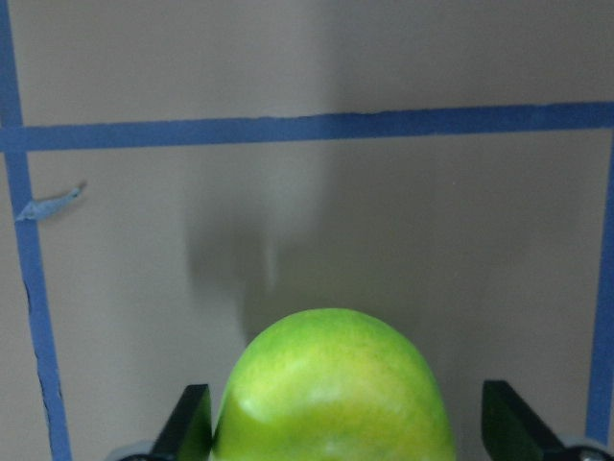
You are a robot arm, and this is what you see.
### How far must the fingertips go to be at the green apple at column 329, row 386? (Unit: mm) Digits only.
21

